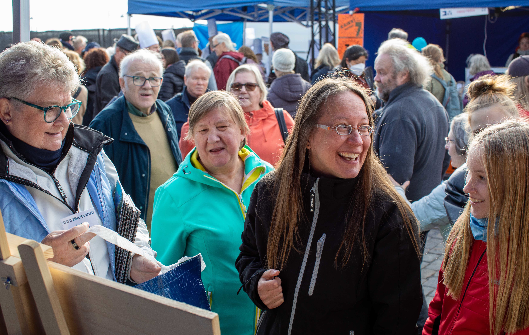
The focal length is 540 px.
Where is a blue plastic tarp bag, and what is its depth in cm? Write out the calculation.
Location: (180, 284)
Opposite edges: (134, 286), (203, 285)
Apparent span = √((203 − 134)² + (286 − 285)²) = 69 px
Real span ≈ 12.6 cm
Depth = focal length × real span / apparent span = 540 × 12.6 / 69 = 98.6 cm
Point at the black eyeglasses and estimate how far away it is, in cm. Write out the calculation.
Location: (56, 110)
Opposite edges: (9, 98), (78, 111)
Apparent span = √((78 − 9)² + (111 − 98)²) = 70 px
Real span ≈ 14.6 cm
Depth = focal length × real span / apparent span = 540 × 14.6 / 70 = 112.6 cm
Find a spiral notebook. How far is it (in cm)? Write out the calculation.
Location: (124, 230)
Opposite edges: (119, 182), (123, 283)
Apparent span = √((123 − 119)² + (283 − 182)²) = 101 px
Real span ≈ 22.8 cm
Depth = focal length × real span / apparent span = 540 × 22.8 / 101 = 121.9 cm
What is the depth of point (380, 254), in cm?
107.4
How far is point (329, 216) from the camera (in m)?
1.110
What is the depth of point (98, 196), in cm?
121.2
